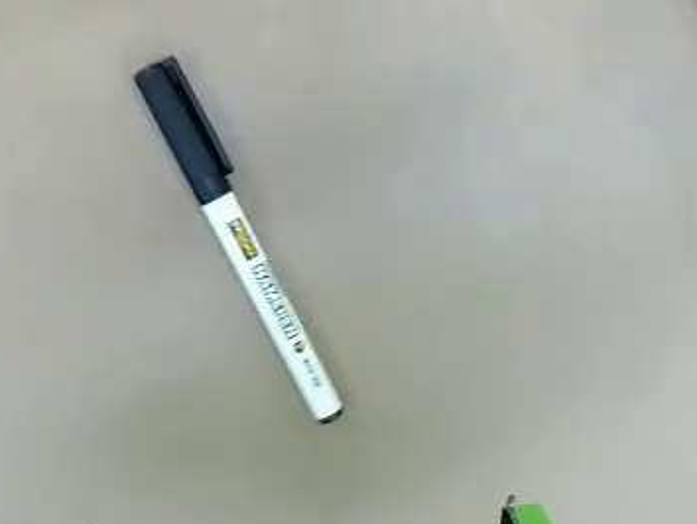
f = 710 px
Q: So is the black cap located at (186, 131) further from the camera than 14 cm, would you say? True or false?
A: True
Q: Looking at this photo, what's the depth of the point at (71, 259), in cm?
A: ~24.3 cm
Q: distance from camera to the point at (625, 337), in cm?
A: ~25.8 cm
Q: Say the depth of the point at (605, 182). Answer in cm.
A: ~24.9 cm
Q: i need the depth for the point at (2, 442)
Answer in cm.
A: ~25.1 cm
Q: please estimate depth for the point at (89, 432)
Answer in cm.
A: ~25.2 cm
